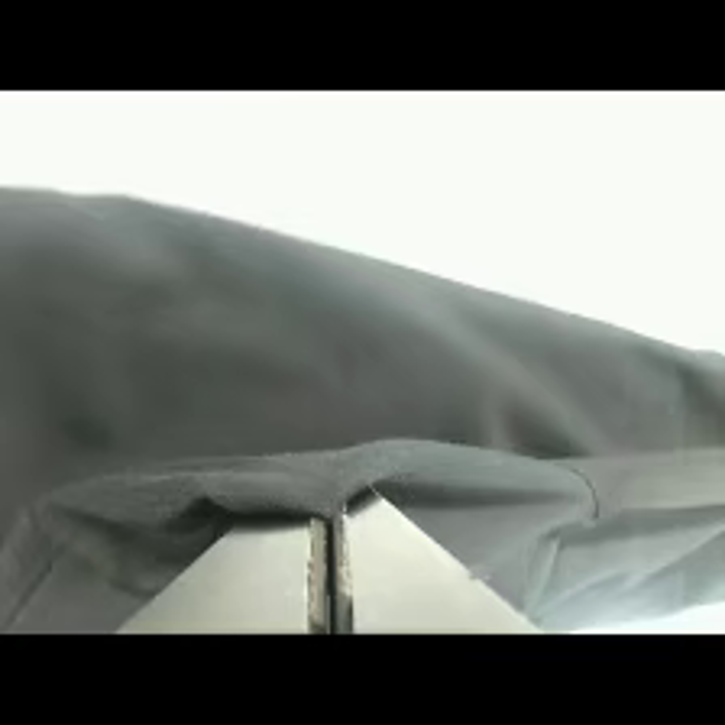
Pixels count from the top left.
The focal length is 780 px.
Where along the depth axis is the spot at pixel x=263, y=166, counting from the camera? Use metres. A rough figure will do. 0.24 metres
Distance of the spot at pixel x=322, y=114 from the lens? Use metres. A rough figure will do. 0.25 metres
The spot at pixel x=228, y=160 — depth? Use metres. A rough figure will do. 0.23 metres
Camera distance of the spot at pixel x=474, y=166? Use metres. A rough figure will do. 0.30 metres
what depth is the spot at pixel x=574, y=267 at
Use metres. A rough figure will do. 0.35 metres
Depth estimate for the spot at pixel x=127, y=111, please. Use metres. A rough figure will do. 0.21 metres
